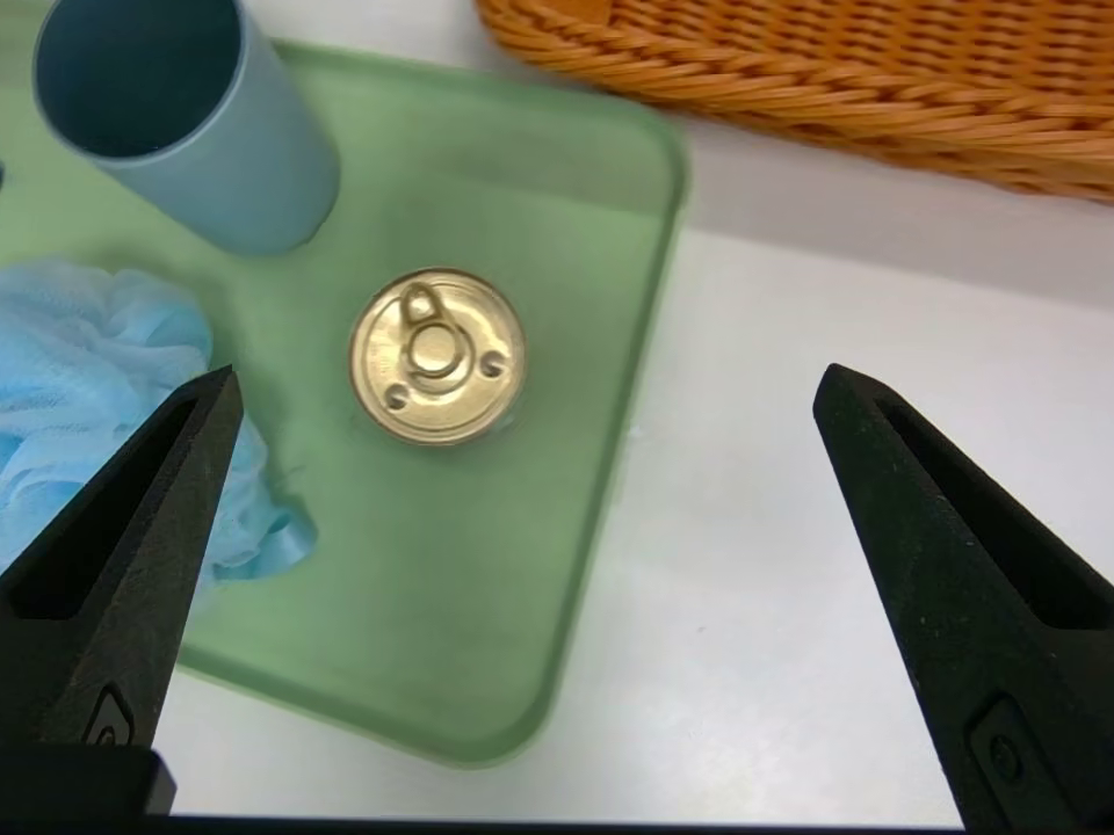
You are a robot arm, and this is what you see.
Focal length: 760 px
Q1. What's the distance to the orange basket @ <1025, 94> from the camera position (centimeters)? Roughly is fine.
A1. 21 centimeters or so.

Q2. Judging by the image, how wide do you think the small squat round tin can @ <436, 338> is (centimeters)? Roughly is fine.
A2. Around 6 centimeters, I'd say.

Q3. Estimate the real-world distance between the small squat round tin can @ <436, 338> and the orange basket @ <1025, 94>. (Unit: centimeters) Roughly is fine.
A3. approx 19 centimeters

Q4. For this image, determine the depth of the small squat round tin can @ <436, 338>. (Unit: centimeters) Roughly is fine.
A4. Its depth is about 28 centimeters.

